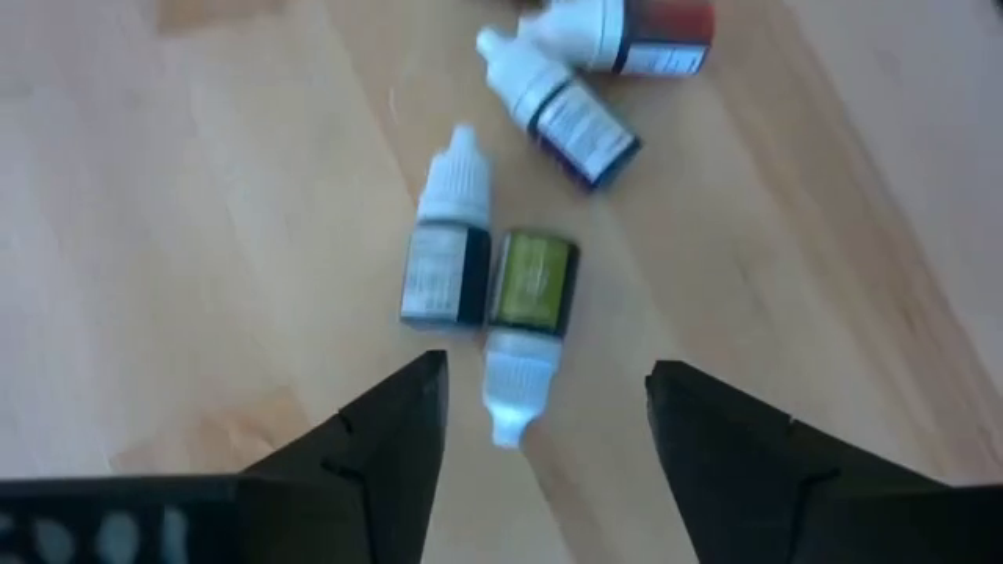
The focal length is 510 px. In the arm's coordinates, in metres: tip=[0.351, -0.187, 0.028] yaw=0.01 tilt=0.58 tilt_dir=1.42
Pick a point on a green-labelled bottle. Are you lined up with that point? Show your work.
Green-labelled bottle: pixel (525, 326)
Where the gripper would land: (548, 376)
Error right in the image: about -0.005 m
Error up in the image: about 0.011 m
Image right, in the arm's axes = (cos(yaw), sin(yaw)) = (cos(0.01), sin(0.01)) = (1.000, 0.010)
Image up, in the arm's axes = (-sin(yaw), cos(yaw)) = (-0.010, 1.000)
Move = error right * image right + error up * image up = -0.005 * (1.000, 0.010) + 0.011 * (-0.010, 1.000) = (-0.005, 0.011) m
New position = tip + move = (0.351, -0.187) + (-0.005, 0.011) = (0.346, -0.176) m
Distance to move = sqrt((-0.005)^2 + 0.011^2) = 0.012 m
Lined up (within 0.02 m)? 0.012 < 0.02, so yes
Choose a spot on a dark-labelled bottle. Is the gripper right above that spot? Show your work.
Dark-labelled bottle: pixel (447, 249)
Where the gripper would land: (548, 376)
Error right in the image: about -0.023 m
Error up in the image: about 0.027 m
Image right, in the arm's axes = (cos(yaw), sin(yaw)) = (cos(0.01), sin(0.01)) = (1.000, 0.010)
Image up, in the arm's axes = (-sin(yaw), cos(yaw)) = (-0.010, 1.000)
Move = error right * image right + error up * image up = -0.023 * (1.000, 0.010) + 0.027 * (-0.010, 1.000) = (-0.023, 0.027) m
New position = tip + move = (0.351, -0.187) + (-0.023, 0.027) = (0.328, -0.160) m
Distance to move = sqrt((-0.023)^2 + 0.027^2) = 0.035 m
Lined up (within 0.02 m)? 0.035 >= 0.02, so no
